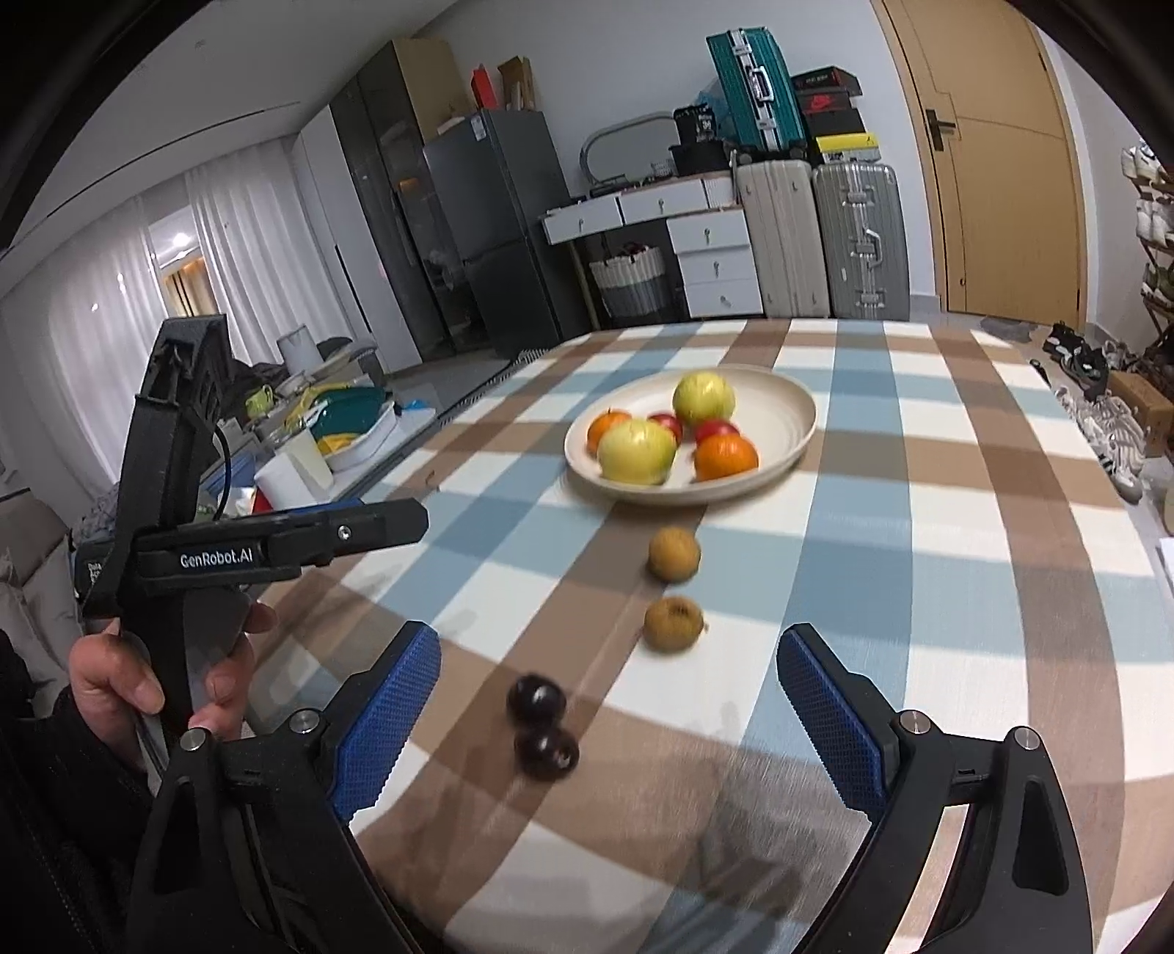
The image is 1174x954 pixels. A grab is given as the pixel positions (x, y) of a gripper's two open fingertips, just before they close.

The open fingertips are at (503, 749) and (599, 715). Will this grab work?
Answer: Yes

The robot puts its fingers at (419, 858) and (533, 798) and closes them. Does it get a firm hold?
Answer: No

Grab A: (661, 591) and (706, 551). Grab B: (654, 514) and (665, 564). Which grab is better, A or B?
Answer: A

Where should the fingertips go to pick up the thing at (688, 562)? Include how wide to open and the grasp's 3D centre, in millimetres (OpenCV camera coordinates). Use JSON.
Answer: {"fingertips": [[635, 568], [721, 558]], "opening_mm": 48, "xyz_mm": [38, 30, 244]}

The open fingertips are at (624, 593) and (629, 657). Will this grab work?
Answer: No

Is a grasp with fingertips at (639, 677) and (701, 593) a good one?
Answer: Yes

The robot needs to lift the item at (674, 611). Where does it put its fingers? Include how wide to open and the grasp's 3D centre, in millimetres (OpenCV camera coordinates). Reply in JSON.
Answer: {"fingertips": [[646, 679], [701, 594]], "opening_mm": 54, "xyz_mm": [32, 60, 207]}

